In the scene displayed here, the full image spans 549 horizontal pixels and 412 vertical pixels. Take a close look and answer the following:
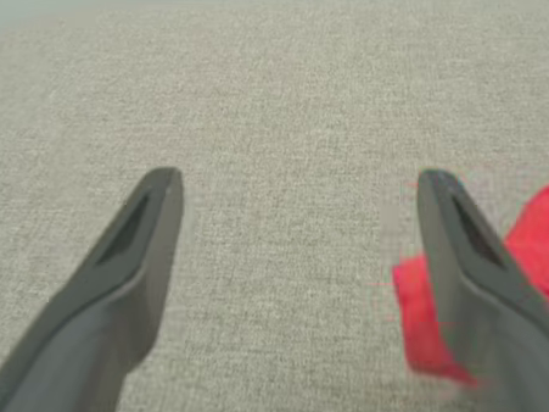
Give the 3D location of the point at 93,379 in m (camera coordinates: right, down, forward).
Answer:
(-0.021, 0.020, 0.072)

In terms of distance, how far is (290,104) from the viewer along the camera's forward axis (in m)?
0.289

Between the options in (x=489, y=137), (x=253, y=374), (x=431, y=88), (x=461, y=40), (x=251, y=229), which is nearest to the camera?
(x=253, y=374)

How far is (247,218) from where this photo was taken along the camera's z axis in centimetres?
23.5

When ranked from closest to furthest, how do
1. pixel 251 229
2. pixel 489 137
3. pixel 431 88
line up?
pixel 251 229 < pixel 489 137 < pixel 431 88

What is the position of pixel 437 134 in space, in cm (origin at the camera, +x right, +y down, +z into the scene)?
(7.3, -3.2, 25.8)

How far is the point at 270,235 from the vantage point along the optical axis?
0.228 meters

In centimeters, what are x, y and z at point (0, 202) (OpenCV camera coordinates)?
(-12.0, -0.2, 26.2)

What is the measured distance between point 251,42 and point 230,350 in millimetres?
209

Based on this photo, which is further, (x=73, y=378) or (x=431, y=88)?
(x=431, y=88)

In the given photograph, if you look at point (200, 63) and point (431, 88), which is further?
point (200, 63)

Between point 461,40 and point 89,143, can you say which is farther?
point 461,40

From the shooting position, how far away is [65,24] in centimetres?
41.9

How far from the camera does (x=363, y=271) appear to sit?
210 mm

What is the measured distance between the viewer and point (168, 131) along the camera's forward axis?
285mm

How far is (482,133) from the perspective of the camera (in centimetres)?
25.5

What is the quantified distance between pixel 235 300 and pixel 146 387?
0.040 meters

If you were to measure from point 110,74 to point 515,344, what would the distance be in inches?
12.09

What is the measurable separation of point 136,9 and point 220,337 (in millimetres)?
305

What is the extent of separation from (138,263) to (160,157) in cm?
19.3

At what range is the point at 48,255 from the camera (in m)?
0.235

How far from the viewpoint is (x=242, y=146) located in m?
0.268

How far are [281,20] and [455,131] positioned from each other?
0.525 feet
